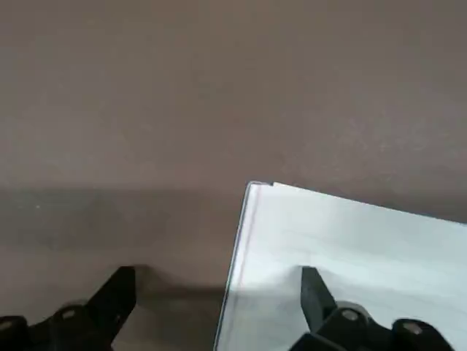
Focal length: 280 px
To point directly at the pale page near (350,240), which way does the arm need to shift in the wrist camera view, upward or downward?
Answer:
Up
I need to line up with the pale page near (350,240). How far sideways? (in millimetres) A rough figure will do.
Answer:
Right by 66 mm
